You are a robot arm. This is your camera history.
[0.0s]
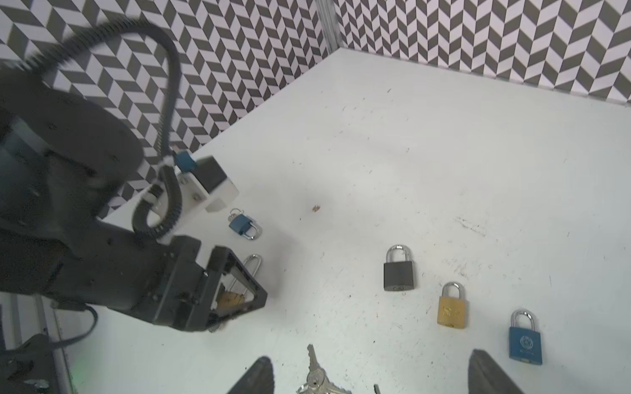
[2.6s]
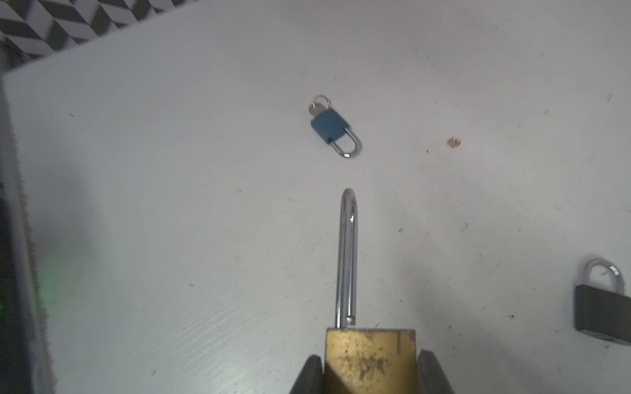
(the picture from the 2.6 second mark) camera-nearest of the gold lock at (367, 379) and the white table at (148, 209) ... gold lock
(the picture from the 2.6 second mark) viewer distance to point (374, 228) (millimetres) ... 212
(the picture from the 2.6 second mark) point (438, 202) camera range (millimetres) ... 213
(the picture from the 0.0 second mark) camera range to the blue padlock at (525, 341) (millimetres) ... 209
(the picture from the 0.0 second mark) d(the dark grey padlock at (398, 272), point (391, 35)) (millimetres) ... 538
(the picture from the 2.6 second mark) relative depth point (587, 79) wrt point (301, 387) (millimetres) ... 168
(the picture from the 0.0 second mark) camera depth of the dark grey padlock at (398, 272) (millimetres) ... 289
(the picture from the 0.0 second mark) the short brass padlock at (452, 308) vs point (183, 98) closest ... short brass padlock at (452, 308)
